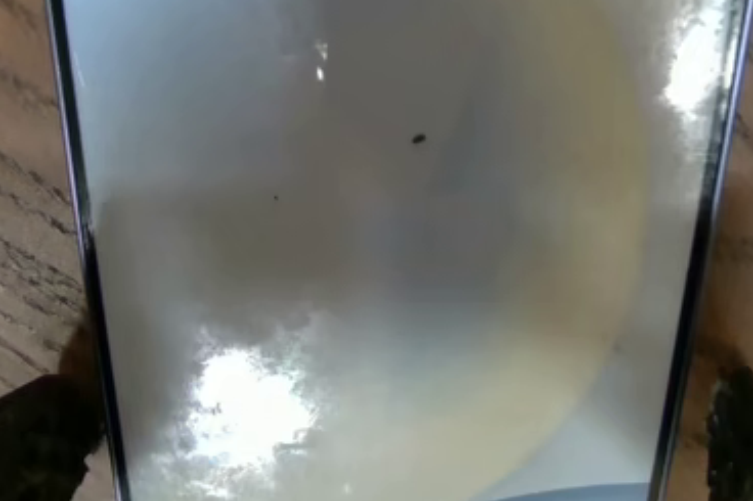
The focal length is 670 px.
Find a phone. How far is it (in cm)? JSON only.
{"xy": [397, 7], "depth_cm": 7.8}
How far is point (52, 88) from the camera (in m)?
0.084
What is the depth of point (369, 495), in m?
0.099
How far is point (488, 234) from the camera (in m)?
0.087
